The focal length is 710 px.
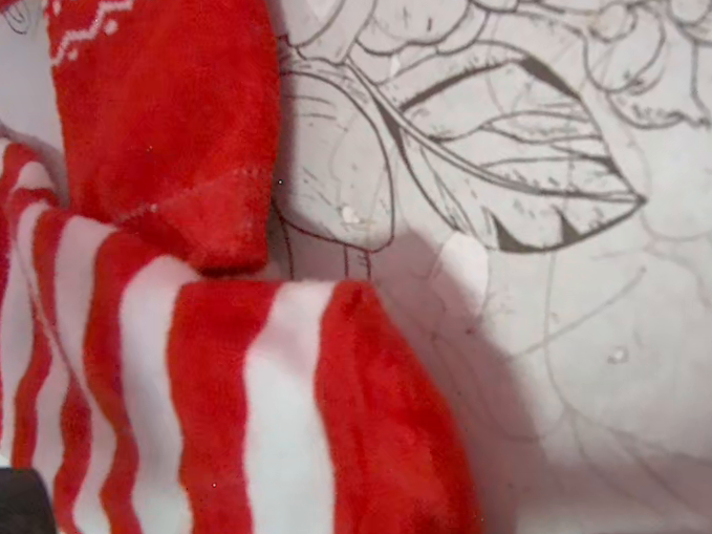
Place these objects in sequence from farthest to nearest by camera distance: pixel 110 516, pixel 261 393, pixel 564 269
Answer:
pixel 110 516
pixel 261 393
pixel 564 269

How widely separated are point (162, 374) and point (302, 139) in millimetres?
46

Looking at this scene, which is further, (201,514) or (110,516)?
(110,516)

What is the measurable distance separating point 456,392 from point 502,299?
0.65 inches

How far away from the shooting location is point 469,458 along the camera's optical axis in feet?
0.357

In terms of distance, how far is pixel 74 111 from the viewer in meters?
0.182

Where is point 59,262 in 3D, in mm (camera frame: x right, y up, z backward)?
(-60, 1, -158)

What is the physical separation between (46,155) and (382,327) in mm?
143

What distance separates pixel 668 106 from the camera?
8.4 cm

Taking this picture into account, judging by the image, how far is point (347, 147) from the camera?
0.409ft

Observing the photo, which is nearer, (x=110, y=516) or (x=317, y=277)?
(x=317, y=277)

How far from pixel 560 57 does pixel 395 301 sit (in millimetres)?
46

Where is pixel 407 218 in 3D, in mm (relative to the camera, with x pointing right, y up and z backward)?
(9, 8, -116)

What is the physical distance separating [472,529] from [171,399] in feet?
0.192

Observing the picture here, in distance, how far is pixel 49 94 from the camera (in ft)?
0.692

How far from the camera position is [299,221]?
0.135 m

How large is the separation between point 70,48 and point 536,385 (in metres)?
0.141

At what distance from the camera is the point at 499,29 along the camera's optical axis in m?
0.101

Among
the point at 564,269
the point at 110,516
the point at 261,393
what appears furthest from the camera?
the point at 110,516

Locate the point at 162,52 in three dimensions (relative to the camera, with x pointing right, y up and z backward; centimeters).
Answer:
(-3.8, 4.1, -14.9)

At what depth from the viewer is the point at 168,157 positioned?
14.7cm

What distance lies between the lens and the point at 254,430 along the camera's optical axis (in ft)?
0.396
